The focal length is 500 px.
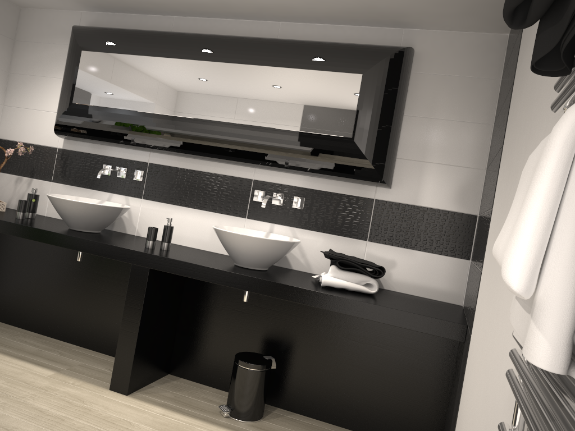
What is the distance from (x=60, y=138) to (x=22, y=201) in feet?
2.32

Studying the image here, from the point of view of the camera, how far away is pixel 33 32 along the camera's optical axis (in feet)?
13.6

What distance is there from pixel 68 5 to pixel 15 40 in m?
0.65

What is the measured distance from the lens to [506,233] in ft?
2.22

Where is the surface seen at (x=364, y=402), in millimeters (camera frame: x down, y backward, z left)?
(1217, -2974, -458)

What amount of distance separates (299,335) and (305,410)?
0.45 m

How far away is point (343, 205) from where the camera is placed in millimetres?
3276

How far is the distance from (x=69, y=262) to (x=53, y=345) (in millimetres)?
592

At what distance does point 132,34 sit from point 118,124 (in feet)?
2.18

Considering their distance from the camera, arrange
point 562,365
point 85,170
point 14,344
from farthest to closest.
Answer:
point 85,170
point 14,344
point 562,365

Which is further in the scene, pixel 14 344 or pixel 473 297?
pixel 14 344

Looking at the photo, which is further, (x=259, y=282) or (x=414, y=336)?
(x=414, y=336)

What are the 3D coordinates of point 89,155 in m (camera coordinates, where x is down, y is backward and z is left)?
(-0.34, -3.91, 1.55)

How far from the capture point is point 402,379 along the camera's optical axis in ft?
9.58

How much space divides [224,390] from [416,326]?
57.1 inches

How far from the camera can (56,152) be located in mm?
4007

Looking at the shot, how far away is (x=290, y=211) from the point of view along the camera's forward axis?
338 cm

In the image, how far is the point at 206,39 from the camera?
342 centimetres

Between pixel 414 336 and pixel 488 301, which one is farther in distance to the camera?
pixel 414 336

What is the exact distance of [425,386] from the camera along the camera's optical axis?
9.44 ft

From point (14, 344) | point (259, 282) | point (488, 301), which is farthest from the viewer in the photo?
point (14, 344)

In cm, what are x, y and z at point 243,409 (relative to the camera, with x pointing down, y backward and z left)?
(120, -285, 25)

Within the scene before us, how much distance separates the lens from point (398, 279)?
3.14 meters
